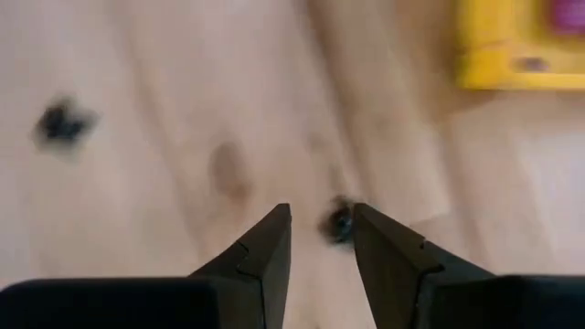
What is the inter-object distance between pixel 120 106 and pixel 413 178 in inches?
6.52

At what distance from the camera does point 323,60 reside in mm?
160

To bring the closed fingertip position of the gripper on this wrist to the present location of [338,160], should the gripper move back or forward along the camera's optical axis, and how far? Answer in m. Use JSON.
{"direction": "forward", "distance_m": 0.051}

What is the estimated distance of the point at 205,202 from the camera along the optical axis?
162 mm

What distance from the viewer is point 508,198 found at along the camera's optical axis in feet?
0.520

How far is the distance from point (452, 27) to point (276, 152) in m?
0.116

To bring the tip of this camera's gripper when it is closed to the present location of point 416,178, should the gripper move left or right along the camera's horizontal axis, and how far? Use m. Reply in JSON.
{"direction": "right", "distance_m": 0.053}

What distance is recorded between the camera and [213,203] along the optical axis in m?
0.162

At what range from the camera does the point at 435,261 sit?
63 mm

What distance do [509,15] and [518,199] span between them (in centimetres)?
9.5

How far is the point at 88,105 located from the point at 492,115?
0.726 ft

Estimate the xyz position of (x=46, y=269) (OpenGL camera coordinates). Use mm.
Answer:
(-141, -59, -164)

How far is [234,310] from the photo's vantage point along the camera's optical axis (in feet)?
0.134

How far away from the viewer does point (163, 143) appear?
16.2 cm

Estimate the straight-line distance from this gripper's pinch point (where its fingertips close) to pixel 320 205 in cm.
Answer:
5.2

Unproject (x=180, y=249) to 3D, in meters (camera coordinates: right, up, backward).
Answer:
(-0.065, -0.047, -0.162)

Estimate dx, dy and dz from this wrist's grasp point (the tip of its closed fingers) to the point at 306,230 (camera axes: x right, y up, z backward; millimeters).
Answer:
(-6, -18, -52)

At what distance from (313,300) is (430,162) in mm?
99

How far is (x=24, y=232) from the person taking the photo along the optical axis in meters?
0.164

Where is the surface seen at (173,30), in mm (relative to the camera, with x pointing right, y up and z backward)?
(-69, 73, -162)

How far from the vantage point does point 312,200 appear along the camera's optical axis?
0.161 m

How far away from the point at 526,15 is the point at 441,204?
108 millimetres
